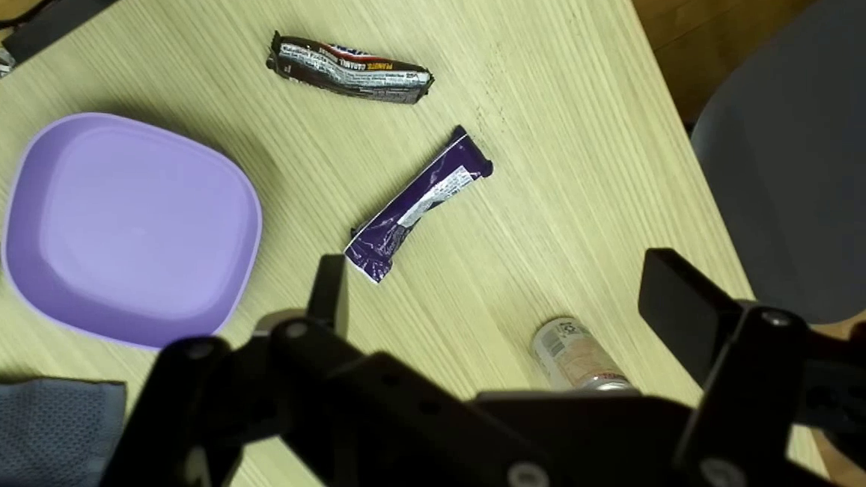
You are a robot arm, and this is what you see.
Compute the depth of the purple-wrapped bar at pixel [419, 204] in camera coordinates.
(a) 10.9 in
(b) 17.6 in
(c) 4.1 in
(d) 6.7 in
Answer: (b)
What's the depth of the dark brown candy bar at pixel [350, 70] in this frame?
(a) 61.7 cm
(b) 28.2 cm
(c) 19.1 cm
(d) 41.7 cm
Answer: (d)
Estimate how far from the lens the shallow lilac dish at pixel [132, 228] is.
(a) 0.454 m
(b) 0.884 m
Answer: (a)
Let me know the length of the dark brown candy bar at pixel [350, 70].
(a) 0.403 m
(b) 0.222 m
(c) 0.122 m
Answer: (c)
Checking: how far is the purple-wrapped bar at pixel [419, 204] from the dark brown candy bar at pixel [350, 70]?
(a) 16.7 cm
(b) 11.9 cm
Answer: (b)
